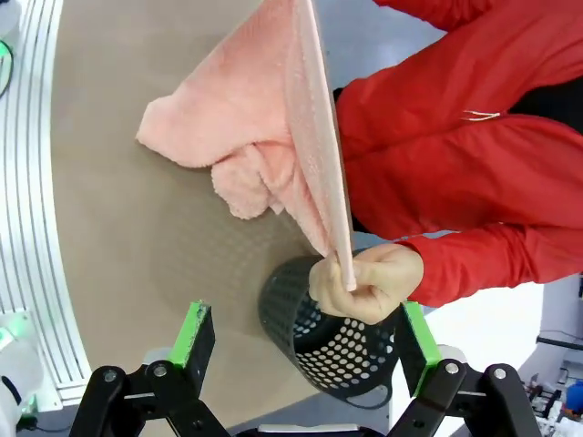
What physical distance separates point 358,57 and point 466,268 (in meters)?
1.899

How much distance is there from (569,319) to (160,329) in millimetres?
4350

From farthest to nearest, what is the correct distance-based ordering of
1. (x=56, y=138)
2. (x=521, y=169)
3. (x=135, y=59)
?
(x=135, y=59) → (x=56, y=138) → (x=521, y=169)

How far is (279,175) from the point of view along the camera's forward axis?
53.2cm

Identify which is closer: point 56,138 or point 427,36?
point 56,138

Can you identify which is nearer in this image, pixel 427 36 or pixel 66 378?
pixel 66 378

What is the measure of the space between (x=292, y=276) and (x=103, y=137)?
1.351ft

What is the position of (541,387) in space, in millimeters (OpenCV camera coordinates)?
(3246, 2114, 3012)

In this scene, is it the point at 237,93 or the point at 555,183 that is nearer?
the point at 555,183

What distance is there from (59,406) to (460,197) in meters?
0.939

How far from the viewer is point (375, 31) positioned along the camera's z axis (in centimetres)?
197.8

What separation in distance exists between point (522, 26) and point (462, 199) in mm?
324

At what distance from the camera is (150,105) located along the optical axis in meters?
0.529

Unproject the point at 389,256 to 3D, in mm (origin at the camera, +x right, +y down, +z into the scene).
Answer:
(99, 32, 325)

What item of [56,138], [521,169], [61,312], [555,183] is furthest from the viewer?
[61,312]

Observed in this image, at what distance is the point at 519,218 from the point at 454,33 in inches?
13.60

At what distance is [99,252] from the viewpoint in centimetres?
49.8

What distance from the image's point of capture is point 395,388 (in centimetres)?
84.0

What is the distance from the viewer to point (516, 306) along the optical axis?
3.929ft

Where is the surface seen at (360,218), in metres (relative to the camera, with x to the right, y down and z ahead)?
(0.165, -0.015, 0.788)

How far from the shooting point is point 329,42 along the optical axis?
179.0 cm

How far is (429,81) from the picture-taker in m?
0.516

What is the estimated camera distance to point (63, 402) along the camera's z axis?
54.4cm
